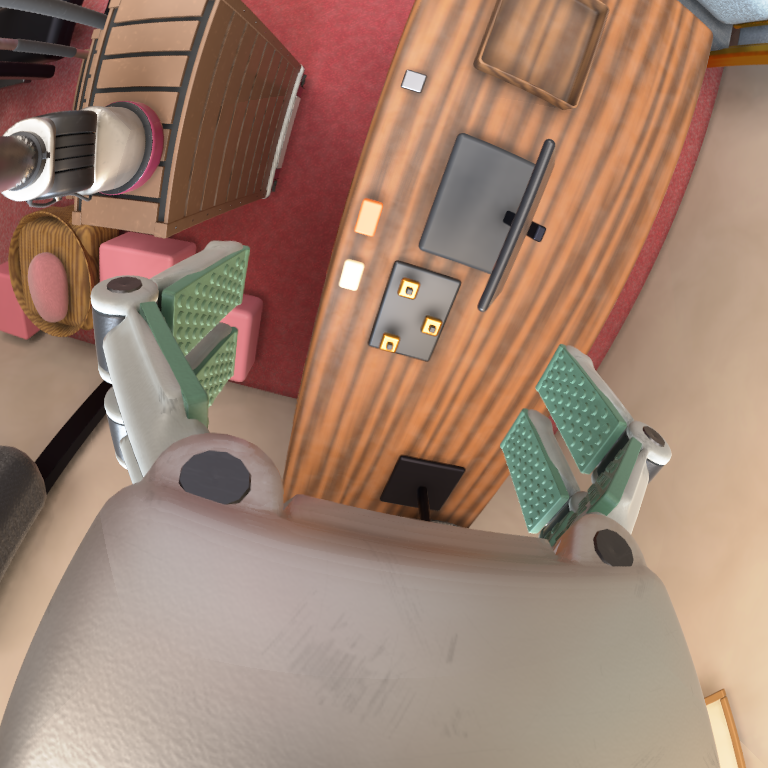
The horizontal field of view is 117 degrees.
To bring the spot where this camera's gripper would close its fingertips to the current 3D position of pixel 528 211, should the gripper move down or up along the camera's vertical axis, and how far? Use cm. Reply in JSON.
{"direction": "up", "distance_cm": 16.1}

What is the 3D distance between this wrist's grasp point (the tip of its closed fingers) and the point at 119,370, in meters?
0.089

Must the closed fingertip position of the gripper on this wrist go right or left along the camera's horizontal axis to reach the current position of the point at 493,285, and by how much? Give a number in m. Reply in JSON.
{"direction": "right", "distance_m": 0.110}

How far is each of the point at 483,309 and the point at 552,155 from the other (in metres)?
0.181

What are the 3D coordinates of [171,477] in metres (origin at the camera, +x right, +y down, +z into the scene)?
(-0.023, 0.010, 0.036)

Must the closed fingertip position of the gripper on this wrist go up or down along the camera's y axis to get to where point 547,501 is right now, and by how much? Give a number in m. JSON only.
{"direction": "down", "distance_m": 0.046}

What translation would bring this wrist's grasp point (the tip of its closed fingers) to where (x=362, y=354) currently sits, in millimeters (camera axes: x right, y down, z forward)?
(-46, -50, 619)

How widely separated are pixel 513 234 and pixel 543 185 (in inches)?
3.48

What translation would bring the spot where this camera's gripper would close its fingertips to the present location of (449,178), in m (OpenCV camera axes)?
(0.103, -0.324, 0.410)

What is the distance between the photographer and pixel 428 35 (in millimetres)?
416

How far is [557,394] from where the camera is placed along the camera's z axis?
119mm

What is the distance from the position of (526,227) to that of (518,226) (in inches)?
2.45

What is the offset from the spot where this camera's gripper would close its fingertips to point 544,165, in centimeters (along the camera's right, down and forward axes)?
(15.1, -20.1, 16.7)

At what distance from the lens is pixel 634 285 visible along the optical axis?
4.922ft

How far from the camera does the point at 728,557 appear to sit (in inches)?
30.29

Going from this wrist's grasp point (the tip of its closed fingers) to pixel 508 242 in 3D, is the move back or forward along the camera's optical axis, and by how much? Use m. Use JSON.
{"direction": "forward", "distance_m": 0.214}

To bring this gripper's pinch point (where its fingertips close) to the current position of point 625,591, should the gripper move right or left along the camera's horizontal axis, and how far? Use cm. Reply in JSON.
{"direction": "right", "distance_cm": 2.9}

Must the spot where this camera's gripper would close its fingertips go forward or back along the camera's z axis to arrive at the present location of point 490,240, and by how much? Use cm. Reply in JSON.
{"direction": "forward", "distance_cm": 46.8}

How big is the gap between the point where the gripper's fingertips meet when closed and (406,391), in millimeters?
671

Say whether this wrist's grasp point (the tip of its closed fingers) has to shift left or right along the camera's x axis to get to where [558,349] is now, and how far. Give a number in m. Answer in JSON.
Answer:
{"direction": "right", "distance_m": 0.059}
